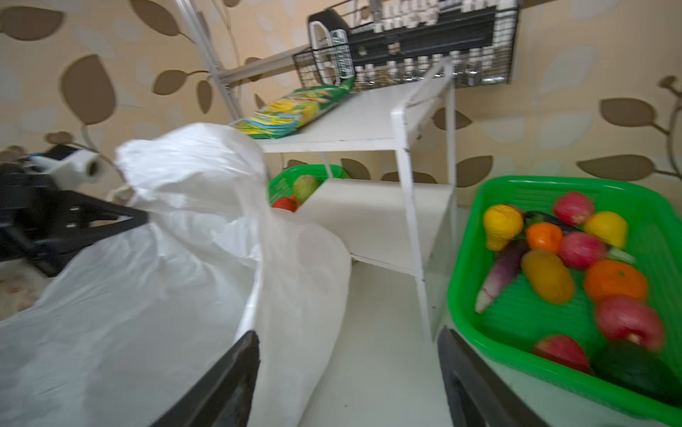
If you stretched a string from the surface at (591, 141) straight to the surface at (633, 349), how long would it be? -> 356 mm
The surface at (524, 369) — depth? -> 268 mm
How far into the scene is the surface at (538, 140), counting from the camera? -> 494 mm
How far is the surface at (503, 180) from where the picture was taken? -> 514 mm
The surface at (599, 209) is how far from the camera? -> 438 mm
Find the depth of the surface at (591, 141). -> 455 mm
